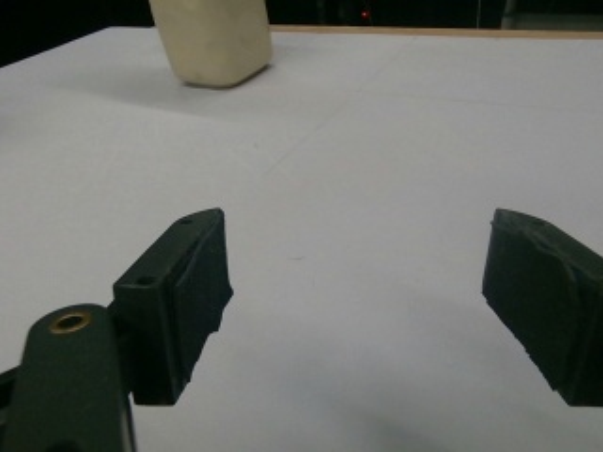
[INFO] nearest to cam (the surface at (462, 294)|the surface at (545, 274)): The surface at (545, 274)
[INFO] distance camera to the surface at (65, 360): 6.0 centimeters
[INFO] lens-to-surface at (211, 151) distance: 28.6 centimeters
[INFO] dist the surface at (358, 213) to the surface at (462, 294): 6.9 centimeters
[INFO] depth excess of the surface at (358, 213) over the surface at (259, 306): 3.7 centimeters
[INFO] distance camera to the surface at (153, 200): 24.9 centimeters
